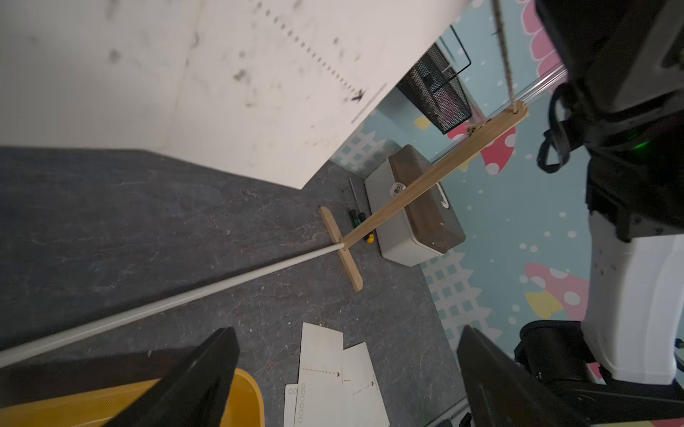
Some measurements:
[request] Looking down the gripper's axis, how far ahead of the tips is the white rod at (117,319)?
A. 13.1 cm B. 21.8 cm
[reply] A.
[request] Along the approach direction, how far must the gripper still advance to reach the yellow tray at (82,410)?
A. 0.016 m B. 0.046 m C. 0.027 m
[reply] B.
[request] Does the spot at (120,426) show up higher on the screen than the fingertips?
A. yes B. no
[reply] B.
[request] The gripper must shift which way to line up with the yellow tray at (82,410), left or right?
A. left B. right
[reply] A.
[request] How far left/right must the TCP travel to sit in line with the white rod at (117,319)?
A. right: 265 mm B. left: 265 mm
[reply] B.
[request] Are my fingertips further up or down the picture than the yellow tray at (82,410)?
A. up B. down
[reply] A.
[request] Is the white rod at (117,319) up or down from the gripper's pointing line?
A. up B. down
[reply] B.
